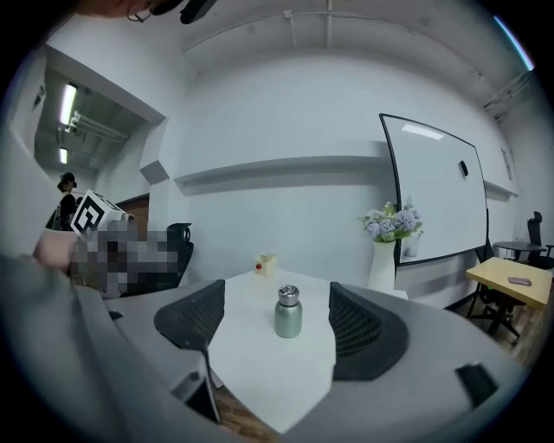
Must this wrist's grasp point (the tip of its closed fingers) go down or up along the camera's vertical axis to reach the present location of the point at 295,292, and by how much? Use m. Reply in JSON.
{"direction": "down", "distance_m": 0.136}

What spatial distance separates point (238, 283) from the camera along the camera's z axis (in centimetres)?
63.2

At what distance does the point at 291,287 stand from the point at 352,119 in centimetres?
115.2

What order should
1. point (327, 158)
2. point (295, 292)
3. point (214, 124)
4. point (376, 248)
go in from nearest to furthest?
point (295, 292), point (376, 248), point (327, 158), point (214, 124)

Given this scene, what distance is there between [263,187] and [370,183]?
2.817 feet

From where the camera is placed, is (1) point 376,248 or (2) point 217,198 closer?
(1) point 376,248

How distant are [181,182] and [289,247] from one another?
1264 millimetres

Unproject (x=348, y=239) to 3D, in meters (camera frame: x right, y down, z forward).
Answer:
(0.535, 0.152, 0.909)

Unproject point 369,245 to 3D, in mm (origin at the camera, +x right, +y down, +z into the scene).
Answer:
(704, 201, 873)

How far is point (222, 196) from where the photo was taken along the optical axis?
3.684 ft

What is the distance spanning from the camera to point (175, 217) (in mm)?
1107

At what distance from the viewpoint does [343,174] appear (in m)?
0.923

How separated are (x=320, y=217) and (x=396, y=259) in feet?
1.852

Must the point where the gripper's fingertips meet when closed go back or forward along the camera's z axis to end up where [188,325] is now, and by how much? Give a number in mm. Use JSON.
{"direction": "back", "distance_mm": 55}

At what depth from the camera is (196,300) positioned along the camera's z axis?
0.061 m

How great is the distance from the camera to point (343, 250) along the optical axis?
0.915 meters

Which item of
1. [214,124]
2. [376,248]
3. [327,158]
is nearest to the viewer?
[376,248]

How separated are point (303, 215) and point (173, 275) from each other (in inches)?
40.12

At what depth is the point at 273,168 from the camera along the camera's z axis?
3.339 ft

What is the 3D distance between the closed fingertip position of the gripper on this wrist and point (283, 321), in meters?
0.288

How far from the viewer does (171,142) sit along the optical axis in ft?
3.263

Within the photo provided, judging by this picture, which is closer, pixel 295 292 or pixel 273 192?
pixel 295 292

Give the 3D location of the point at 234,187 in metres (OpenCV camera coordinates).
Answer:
(-0.380, -0.280, 1.100)

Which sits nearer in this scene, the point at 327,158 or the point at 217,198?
the point at 327,158

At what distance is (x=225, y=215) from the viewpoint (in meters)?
1.114

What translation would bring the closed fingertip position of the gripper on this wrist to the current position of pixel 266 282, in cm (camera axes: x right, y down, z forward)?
(-5.2, 28.1, 54.0)

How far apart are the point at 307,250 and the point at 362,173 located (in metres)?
0.743
